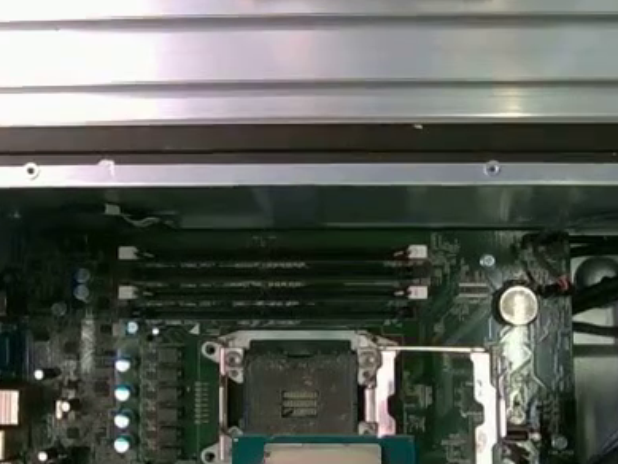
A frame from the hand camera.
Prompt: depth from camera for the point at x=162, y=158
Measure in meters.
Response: 0.188 m

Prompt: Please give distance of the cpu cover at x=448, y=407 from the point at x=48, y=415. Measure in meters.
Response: 0.210 m

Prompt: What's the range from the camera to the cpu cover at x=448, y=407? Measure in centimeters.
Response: 32.5 cm

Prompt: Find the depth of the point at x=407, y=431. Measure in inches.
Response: 12.7 in

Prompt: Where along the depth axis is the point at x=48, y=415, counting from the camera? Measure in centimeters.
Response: 32.0 cm

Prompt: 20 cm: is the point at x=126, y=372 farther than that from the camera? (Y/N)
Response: Y

